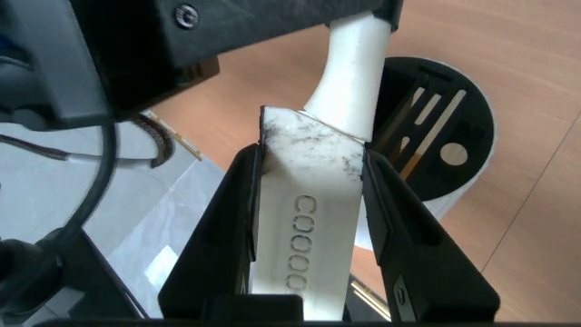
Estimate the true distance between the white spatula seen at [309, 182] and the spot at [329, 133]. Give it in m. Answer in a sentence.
The straight-line distance between the white spatula seen at [309, 182] and the spot at [329, 133] is 0.023 metres.
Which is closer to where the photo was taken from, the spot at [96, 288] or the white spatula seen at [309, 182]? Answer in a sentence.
Comparing how far the spot at [96, 288] and the white spatula seen at [309, 182] are from the camera, the nearer is the white spatula seen at [309, 182].
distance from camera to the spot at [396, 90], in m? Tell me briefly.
The depth of the spot at [396, 90] is 0.282 metres.
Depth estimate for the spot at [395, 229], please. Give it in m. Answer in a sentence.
The z-distance from the camera to the spot at [395, 229] is 0.093 metres.
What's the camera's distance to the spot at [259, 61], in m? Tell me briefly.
The depth of the spot at [259, 61] is 0.629 metres.
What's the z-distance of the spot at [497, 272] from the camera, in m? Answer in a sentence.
In camera coordinates, the spot at [497, 272] has a depth of 0.368 metres.
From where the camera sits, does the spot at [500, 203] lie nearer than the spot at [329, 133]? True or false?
false
